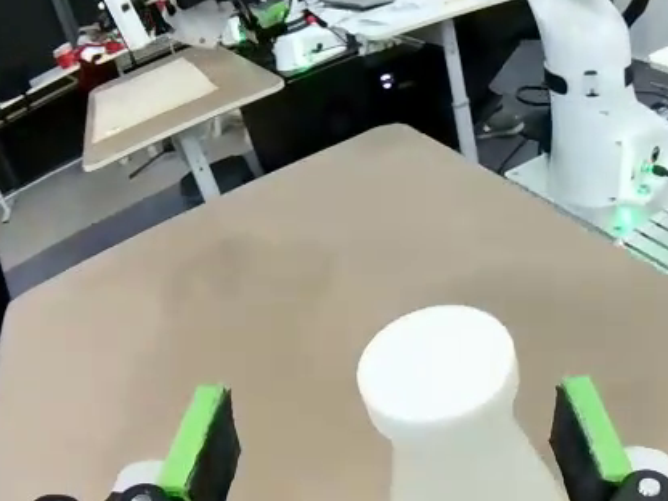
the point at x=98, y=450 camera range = 427 mm
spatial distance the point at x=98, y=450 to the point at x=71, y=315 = 242 mm
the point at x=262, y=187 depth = 743 mm
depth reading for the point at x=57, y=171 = 4191 mm
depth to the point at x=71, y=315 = 624 mm
